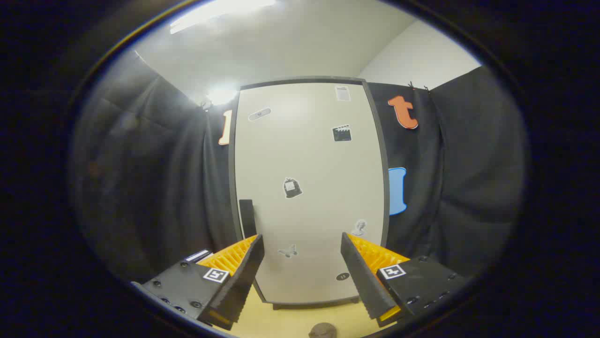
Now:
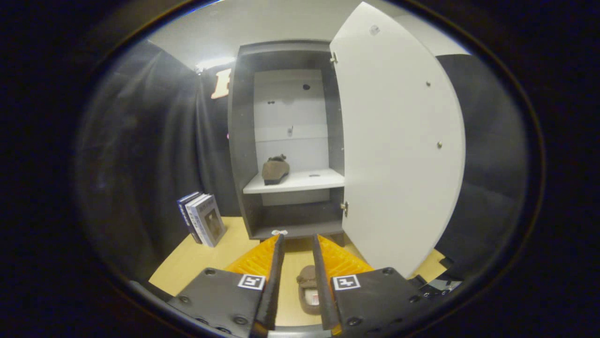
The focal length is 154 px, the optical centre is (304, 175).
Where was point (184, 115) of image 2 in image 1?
[190, 162]
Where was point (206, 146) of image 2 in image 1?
[213, 198]
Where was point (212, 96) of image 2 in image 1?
[219, 140]
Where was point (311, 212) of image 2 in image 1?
hidden
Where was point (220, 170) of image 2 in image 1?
[228, 223]
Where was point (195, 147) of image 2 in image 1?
[202, 197]
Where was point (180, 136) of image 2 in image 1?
[187, 185]
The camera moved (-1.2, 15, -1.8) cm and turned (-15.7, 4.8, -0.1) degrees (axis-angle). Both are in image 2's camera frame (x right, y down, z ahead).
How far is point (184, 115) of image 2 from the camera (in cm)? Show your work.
In image 1: (190, 162)
Lens distortion: too large to triangulate
Depth ≈ 69.6 cm
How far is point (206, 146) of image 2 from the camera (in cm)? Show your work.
In image 1: (213, 198)
Lens distortion: too large to triangulate
Depth ≈ 83.7 cm
